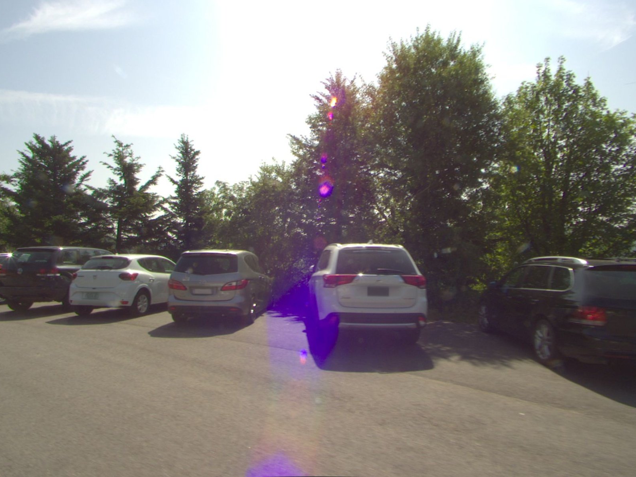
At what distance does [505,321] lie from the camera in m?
7.00

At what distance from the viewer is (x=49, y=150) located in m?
20.8

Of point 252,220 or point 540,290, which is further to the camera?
point 252,220

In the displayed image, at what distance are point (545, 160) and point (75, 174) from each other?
22.9 m

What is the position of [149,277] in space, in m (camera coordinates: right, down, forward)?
(-4.26, 0.95, 9.75)

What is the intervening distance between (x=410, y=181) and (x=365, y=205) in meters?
1.69

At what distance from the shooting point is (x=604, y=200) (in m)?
12.4

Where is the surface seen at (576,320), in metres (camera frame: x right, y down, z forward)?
(3.18, 0.97, 4.86)

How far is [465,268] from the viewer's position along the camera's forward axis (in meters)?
11.5

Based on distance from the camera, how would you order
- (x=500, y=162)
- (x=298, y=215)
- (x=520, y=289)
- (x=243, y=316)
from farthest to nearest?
(x=298, y=215)
(x=500, y=162)
(x=243, y=316)
(x=520, y=289)

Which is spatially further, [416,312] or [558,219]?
[558,219]

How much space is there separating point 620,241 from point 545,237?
221cm

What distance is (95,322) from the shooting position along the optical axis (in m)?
8.25

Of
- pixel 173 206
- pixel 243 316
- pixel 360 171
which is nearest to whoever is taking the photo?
pixel 243 316

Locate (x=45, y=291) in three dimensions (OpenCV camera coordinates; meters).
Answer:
(-6.87, 1.27, 9.66)

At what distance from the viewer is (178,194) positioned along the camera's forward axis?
2407 cm

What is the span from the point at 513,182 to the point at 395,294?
9.91m

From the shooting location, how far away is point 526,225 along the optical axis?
55.3ft

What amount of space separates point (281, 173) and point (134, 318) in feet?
27.1

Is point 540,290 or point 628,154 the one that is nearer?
point 540,290

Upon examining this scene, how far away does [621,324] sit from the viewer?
4.53m

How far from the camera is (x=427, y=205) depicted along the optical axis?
12734mm

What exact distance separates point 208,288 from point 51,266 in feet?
16.3
